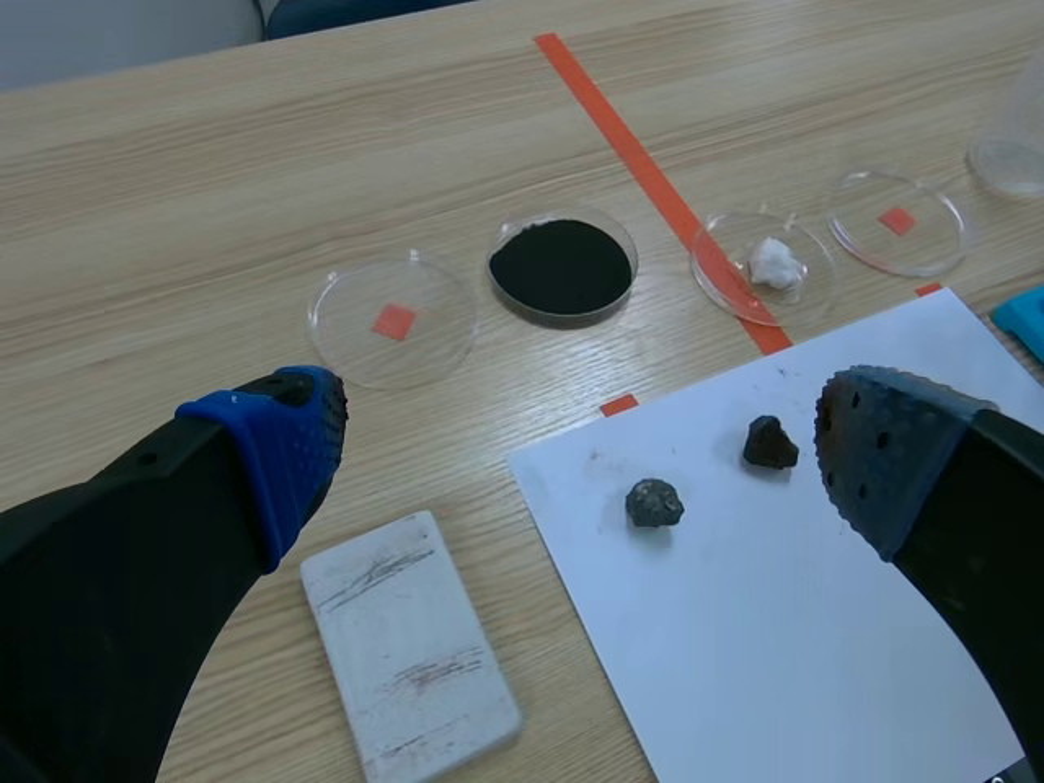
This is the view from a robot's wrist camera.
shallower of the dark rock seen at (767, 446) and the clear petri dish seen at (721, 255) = dark rock
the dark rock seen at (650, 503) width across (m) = 0.025
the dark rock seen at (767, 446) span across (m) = 0.025
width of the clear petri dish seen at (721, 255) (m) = 0.091
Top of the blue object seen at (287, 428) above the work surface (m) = 0.213
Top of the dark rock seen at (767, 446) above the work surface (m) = 0.019
